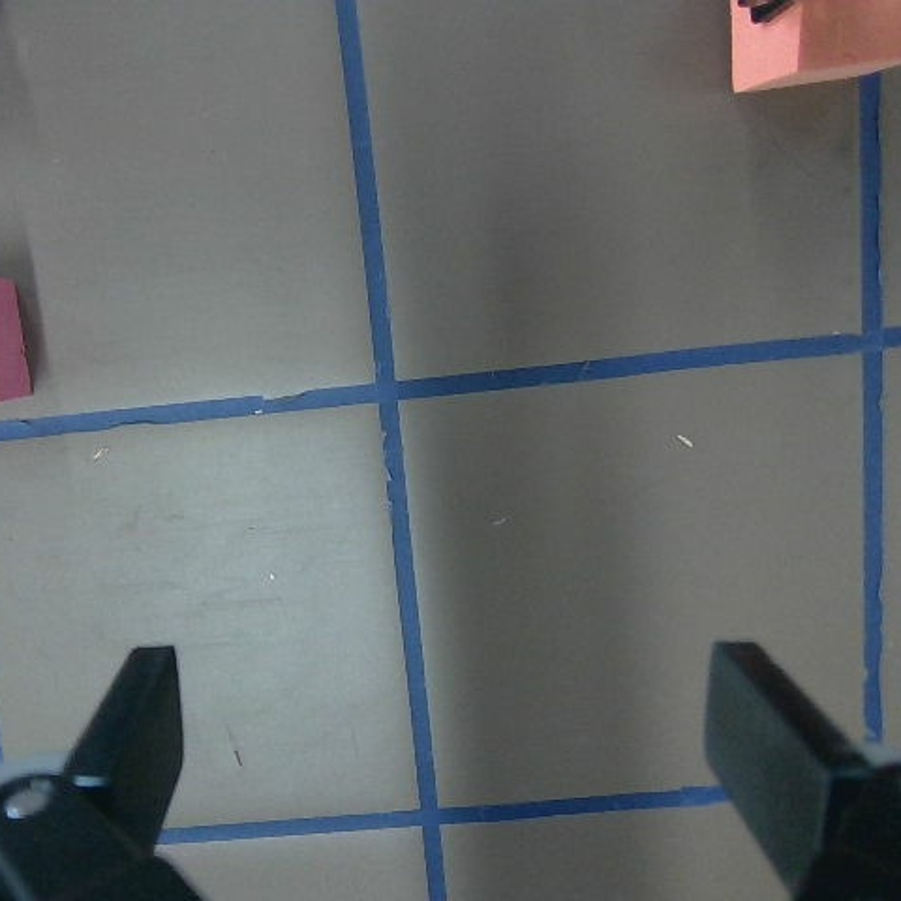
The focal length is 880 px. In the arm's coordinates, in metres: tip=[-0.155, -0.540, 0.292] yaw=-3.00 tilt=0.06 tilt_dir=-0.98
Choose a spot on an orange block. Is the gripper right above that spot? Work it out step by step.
Orange block: pixel (821, 38)
Going straight down, the gripper lands at: (430, 436)
Error right in the picture ≈ 0.156 m
Error up in the picture ≈ 0.169 m
Picture right, in the arm's axes = (cos(yaw), sin(yaw)) = (cos(-3.00), sin(-3.00)) = (-0.990, -0.141)
Picture up, in the arm's axes = (-sin(yaw), cos(yaw)) = (0.141, -0.990)
Move = error right · picture right + error up · picture up = 0.156 · (-0.990, -0.141) + 0.169 · (0.141, -0.990) = (-0.131, -0.189) m
Target = tip + move = (-0.155, -0.540) + (-0.131, -0.189) = (-0.286, -0.729) m
Distance to move = √((-0.131)² + (-0.189)²) = 0.230 m
Lined up (within 0.02 m)? 0.230 ≥ 0.02, so no
